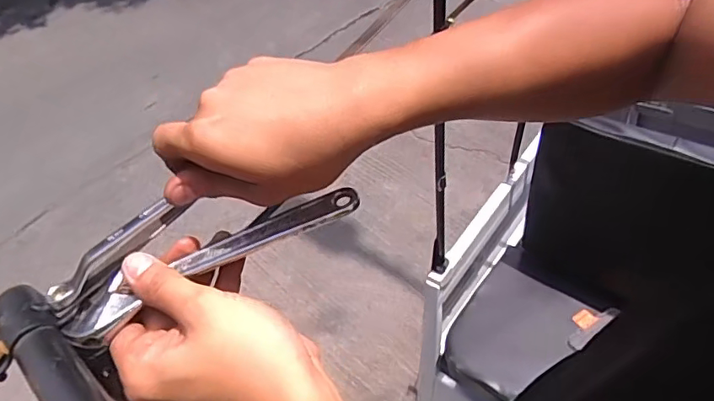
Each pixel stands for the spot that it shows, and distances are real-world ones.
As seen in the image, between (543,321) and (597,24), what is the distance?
1059 millimetres

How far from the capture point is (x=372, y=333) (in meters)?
2.289

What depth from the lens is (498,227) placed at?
4.628ft

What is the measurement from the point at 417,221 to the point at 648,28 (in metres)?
2.155

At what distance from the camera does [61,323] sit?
1.068ft

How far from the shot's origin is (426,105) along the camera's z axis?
11.70 inches

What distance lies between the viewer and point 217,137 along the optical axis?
0.295 metres

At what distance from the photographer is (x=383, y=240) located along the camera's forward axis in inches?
96.82

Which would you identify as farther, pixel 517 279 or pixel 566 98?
pixel 517 279

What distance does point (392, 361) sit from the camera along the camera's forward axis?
2202 mm

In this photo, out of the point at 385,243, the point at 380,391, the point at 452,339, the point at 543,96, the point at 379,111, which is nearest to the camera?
the point at 379,111

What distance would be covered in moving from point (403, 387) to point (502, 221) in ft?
3.201

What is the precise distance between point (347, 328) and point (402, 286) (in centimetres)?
29.9

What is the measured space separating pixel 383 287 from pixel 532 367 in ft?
4.007

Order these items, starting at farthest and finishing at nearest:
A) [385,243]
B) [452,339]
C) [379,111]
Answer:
[385,243] → [452,339] → [379,111]

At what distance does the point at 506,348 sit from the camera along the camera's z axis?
1.224m

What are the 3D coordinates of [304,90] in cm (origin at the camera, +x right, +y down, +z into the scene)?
(-3.0, -6.3, 29.9)

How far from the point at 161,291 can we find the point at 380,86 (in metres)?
0.172

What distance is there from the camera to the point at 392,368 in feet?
7.165

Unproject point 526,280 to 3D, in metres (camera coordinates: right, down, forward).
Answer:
(0.424, 0.199, 1.332)

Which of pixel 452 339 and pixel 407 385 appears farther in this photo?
pixel 407 385

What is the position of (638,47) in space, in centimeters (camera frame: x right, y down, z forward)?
(17.2, -9.3, 31.3)

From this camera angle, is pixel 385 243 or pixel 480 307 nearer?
pixel 480 307
